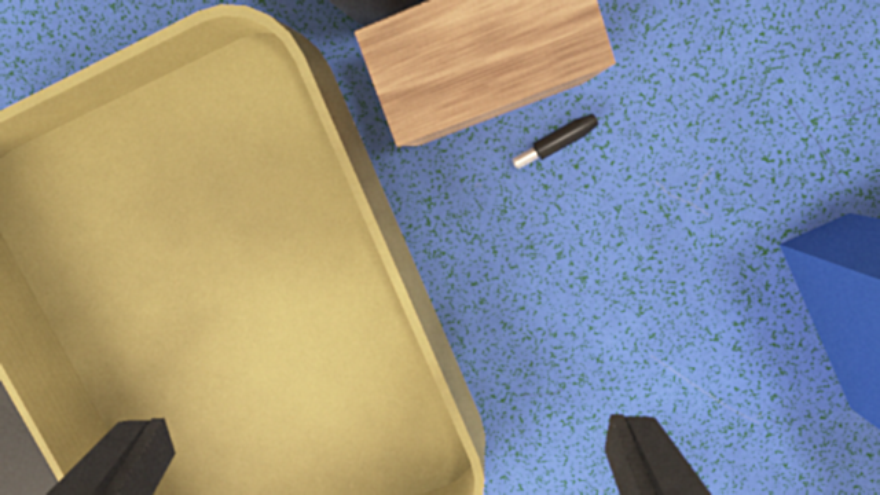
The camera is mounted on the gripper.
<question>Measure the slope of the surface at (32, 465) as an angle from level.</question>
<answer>0 degrees</answer>
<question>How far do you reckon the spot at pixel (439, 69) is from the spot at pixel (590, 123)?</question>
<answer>80 millimeters</answer>
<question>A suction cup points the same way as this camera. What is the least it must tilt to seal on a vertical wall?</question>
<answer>78 degrees</answer>
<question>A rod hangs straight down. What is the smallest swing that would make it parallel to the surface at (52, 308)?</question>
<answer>90 degrees</answer>
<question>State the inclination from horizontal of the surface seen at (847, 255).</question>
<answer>90 degrees</answer>
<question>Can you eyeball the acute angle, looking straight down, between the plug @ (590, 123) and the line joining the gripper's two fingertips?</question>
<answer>29 degrees</answer>
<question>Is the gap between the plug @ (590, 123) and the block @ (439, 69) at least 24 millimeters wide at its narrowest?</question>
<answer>no</answer>
